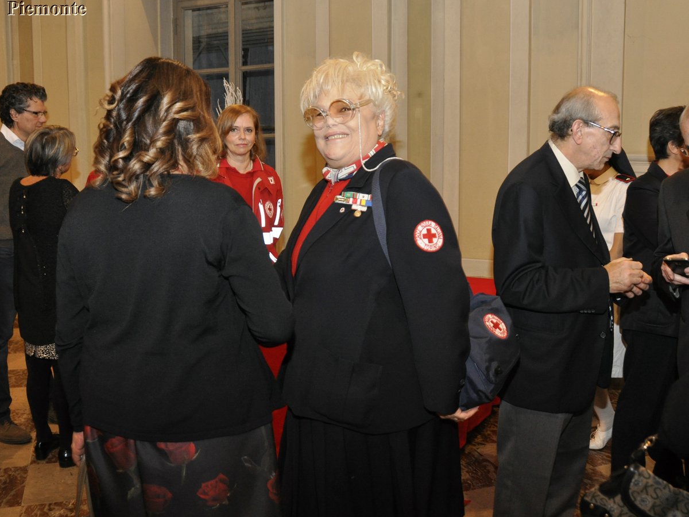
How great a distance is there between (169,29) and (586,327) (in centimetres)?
591

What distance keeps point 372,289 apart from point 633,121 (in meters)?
3.47

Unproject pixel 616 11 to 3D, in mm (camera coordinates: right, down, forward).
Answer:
(1790, -1620, 4365)

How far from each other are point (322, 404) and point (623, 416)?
1598 mm

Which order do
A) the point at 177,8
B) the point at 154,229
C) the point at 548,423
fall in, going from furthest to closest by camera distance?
the point at 177,8
the point at 548,423
the point at 154,229

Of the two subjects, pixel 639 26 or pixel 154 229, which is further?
pixel 639 26

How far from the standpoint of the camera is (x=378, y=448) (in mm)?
1831

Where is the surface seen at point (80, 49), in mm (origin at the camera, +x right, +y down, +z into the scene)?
(-2609, -2063, 6604)

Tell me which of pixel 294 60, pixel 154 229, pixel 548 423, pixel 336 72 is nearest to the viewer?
pixel 154 229

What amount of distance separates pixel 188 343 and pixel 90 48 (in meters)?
5.92

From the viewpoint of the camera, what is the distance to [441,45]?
4.94 metres

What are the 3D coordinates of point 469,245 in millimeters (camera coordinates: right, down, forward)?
(954, -97, 5042)

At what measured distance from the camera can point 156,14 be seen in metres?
6.74

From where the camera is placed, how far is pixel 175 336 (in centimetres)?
158

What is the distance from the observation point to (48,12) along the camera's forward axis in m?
6.71

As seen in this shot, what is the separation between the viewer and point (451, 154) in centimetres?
500

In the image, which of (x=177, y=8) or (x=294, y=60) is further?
(x=177, y=8)

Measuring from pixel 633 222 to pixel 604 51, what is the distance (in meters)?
2.07

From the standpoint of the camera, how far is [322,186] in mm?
2042

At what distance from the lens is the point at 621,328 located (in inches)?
111

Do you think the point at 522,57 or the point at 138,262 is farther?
the point at 522,57

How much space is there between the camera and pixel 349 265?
1.78 m

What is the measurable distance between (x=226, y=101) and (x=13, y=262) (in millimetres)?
2678
